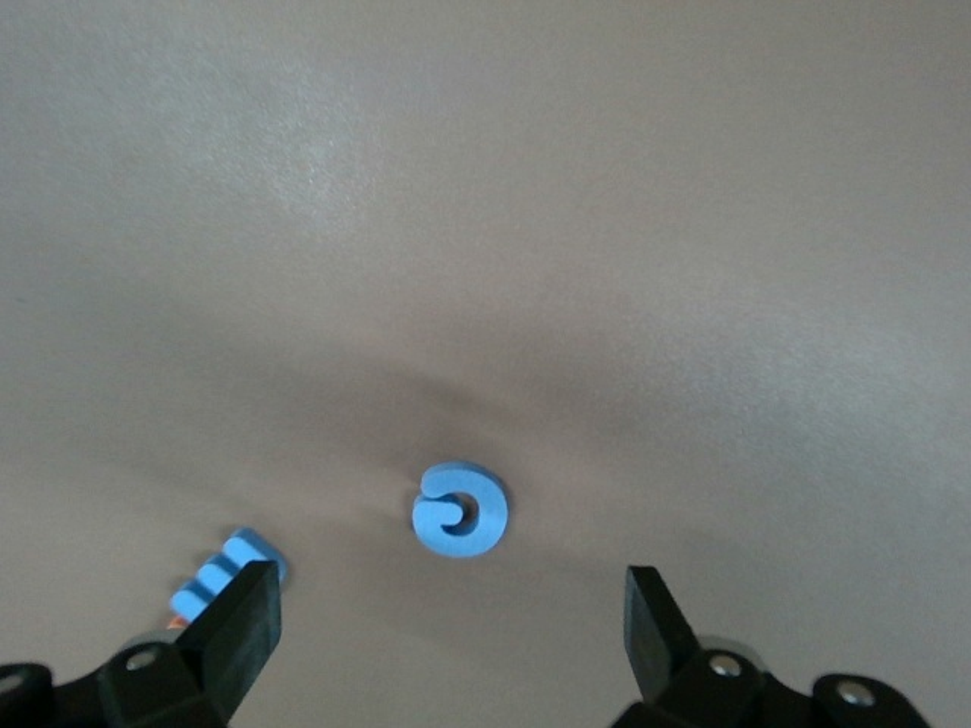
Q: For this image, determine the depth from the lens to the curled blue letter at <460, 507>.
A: 20.5 centimetres
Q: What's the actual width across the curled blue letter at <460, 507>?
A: 3.3 centimetres
